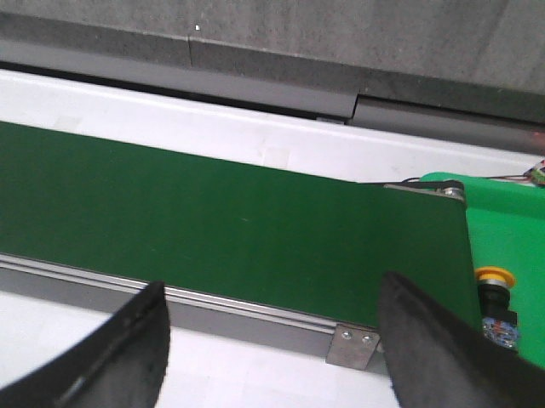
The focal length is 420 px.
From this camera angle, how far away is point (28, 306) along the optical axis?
389mm

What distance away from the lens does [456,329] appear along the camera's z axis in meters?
0.08

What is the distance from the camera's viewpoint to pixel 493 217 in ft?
1.58

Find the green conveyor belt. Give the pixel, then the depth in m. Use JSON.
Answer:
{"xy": [213, 221], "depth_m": 0.376}

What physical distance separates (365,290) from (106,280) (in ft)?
0.69

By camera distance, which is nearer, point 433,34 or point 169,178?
point 169,178

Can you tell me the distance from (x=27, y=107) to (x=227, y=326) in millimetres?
417

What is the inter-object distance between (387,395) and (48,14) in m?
0.59

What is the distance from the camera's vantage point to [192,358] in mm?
365

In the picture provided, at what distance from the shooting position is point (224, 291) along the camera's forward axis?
331 mm

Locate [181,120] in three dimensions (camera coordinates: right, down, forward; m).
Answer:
(-0.120, -0.101, 0.573)

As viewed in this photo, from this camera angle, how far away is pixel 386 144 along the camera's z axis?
0.56m

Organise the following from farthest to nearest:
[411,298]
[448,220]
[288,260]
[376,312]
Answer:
[448,220]
[288,260]
[376,312]
[411,298]

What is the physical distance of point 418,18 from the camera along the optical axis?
60.2 cm

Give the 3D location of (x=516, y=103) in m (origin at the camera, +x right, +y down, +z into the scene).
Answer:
(0.294, -0.108, 0.504)

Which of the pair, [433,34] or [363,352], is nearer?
[363,352]

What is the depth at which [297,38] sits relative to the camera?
54.5 cm

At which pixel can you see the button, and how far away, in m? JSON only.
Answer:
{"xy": [496, 289], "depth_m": 0.384}

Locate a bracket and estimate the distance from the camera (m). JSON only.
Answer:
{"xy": [352, 344], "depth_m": 0.333}

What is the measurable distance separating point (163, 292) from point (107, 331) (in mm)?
20

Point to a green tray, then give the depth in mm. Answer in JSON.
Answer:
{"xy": [506, 221], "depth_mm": 478}
